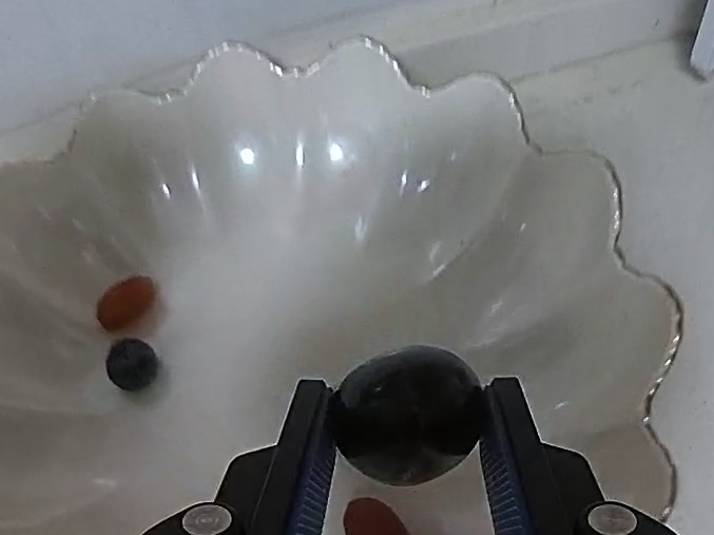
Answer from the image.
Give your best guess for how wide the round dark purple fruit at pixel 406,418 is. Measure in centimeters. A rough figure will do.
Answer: 3 centimeters
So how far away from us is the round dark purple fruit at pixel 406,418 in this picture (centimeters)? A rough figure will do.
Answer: 11 centimeters
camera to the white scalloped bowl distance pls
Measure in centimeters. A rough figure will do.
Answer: 30 centimeters
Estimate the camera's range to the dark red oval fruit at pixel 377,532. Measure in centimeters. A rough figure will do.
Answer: 20 centimeters
